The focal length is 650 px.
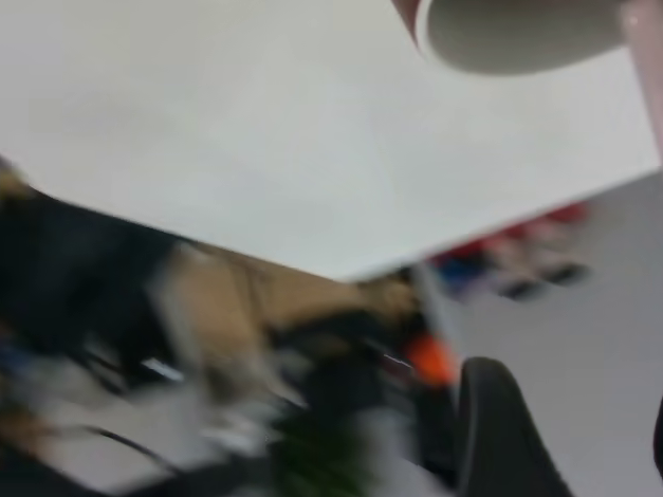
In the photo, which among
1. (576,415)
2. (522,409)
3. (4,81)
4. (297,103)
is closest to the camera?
(522,409)

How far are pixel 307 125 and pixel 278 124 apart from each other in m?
0.018

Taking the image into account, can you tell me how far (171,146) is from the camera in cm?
36.8

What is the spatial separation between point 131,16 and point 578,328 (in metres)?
1.442

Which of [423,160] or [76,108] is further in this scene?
[423,160]

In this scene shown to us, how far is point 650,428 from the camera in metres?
1.403

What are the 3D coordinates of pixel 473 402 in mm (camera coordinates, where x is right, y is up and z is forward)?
(23, -25, 105)

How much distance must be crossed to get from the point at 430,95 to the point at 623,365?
127.3 centimetres

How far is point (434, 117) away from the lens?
1.356ft

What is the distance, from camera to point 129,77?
30.3 cm

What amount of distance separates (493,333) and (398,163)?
1249mm

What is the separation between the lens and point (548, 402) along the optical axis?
5.024 feet

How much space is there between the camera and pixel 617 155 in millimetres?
565

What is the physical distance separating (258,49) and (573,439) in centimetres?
142.4

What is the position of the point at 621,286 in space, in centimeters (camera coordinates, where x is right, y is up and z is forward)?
(66.1, -8.6, 148.1)

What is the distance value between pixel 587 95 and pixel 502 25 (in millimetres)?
278

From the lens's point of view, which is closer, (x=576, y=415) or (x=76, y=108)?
(x=76, y=108)

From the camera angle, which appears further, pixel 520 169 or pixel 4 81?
pixel 520 169

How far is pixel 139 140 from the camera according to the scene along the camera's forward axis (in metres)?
0.354

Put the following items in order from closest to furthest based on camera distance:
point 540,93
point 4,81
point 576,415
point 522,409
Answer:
1. point 522,409
2. point 4,81
3. point 540,93
4. point 576,415

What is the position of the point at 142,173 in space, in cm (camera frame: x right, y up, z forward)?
(-11.2, 4.4, 38.8)

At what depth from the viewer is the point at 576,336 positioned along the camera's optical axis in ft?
4.980

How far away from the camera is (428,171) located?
493 millimetres
